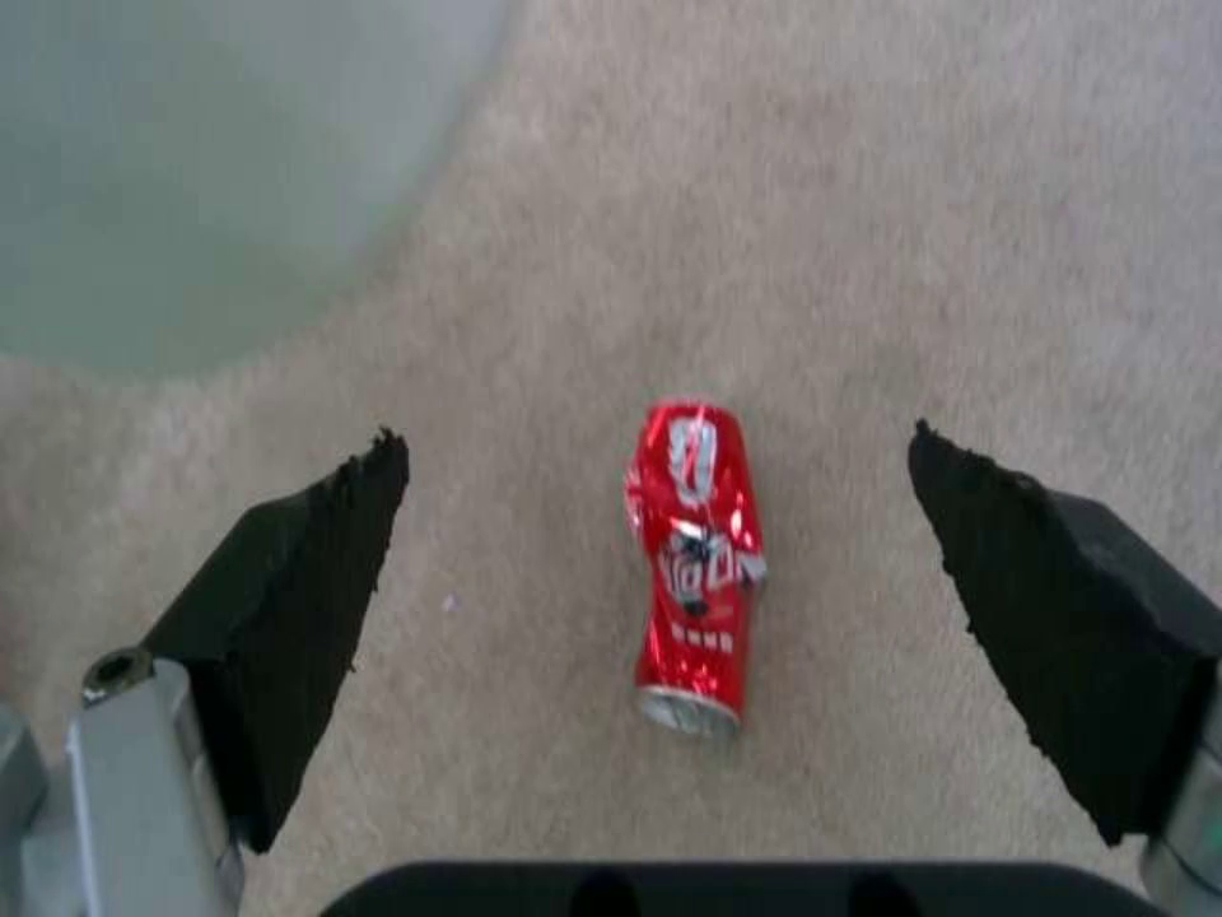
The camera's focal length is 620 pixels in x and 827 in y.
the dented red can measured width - 2.4 inches
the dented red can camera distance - 12.4 inches
